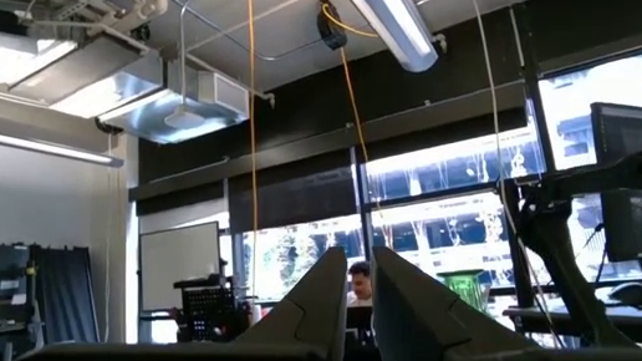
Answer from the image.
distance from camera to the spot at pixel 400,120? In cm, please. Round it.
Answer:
around 325 cm
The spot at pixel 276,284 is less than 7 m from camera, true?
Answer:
yes
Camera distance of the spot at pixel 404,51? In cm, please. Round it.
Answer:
around 251 cm
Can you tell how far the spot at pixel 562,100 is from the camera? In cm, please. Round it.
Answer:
around 288 cm
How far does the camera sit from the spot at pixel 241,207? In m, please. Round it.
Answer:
around 3.82 m
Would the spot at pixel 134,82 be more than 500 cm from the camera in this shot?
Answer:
no
